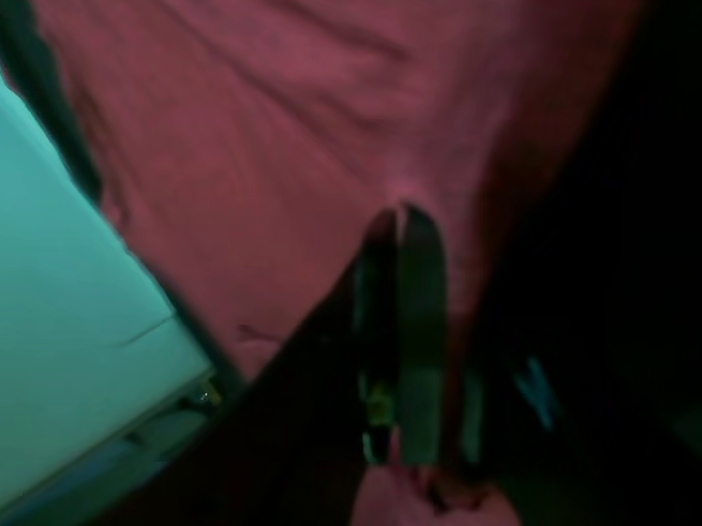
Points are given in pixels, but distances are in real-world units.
The point at (x=151, y=357) lies at a distance from the point at (x=56, y=466) of about 6.6 in.
The point at (x=197, y=378) is at a depth of 32.7 in.
In camera coordinates, the point at (x=277, y=229) has a depth of 12.5 in.
The camera's distance to the point at (x=151, y=357) comes out to 32.8 in.
The point at (x=56, y=466) lies at roughly 29.8 in from the camera.
The point at (x=153, y=113) lies at roughly 14.7 in from the camera.
